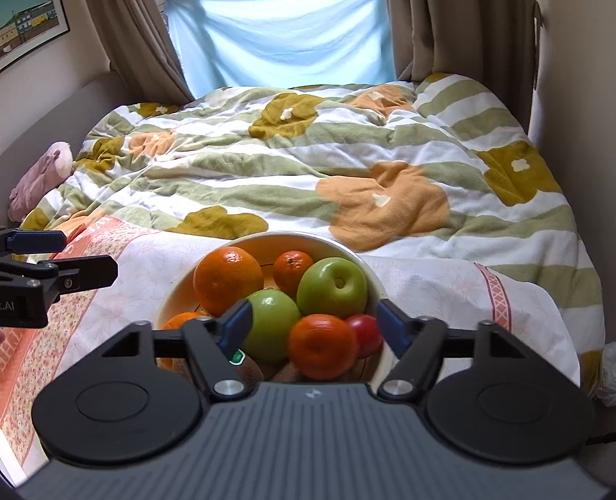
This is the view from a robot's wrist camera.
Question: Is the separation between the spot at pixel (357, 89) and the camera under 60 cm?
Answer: no

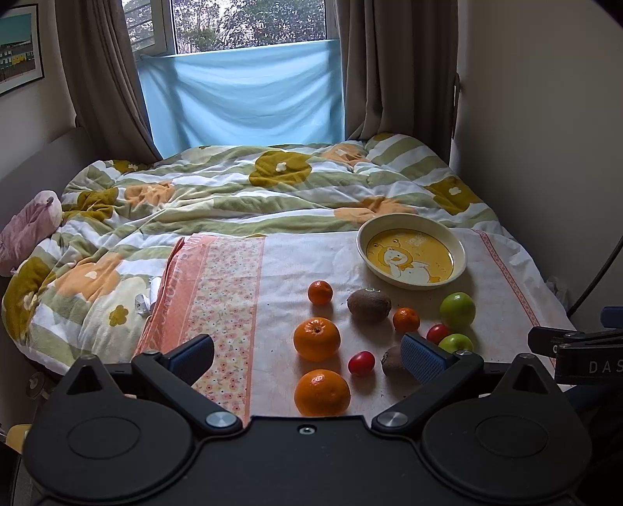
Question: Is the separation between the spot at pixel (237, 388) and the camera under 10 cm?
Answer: no

